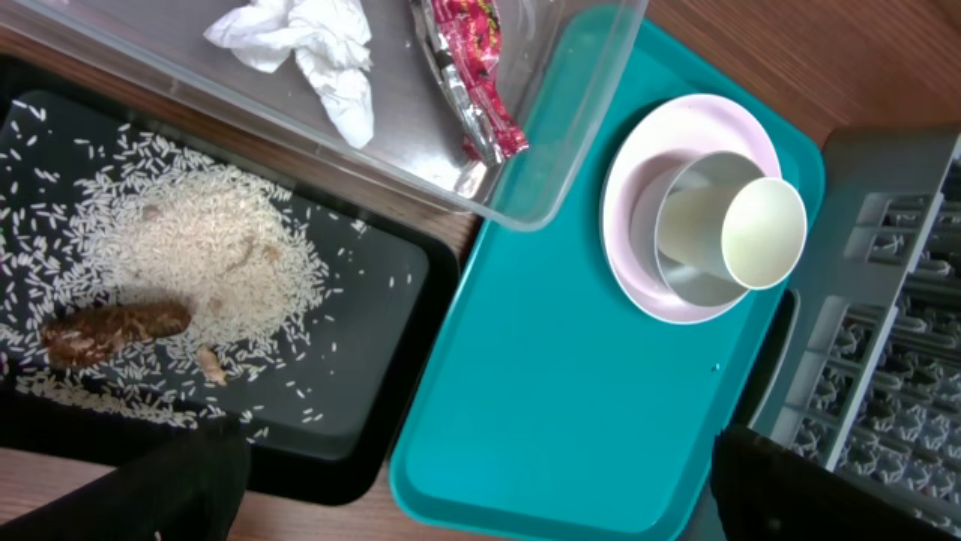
Question: If you read the image row by row starting at the top edge, which of the tissue or the cup comes up first?
Answer: the tissue

Question: Suppose the image is mirrored so that its top and bottom trade places. Is the tissue then on the left or right side?
Answer: left

Question: Copying the photo's arrangement of the cup and the tissue onto a shelf, which side would the tissue occupy, right or left?
Answer: left

Question: If you read the photo like a line of Hebrew text, does the cup come after or before the middle?
Answer: before

